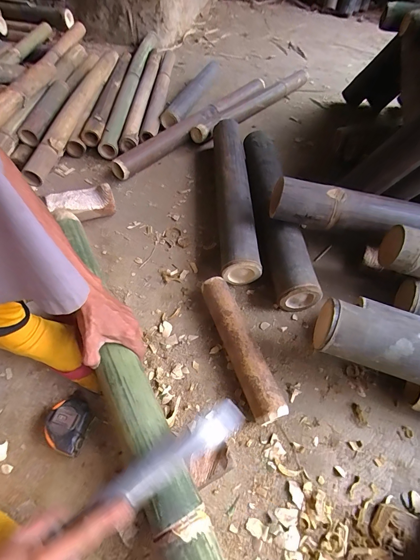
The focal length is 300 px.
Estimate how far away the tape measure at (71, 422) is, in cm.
44.4
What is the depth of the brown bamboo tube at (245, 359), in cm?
51.4
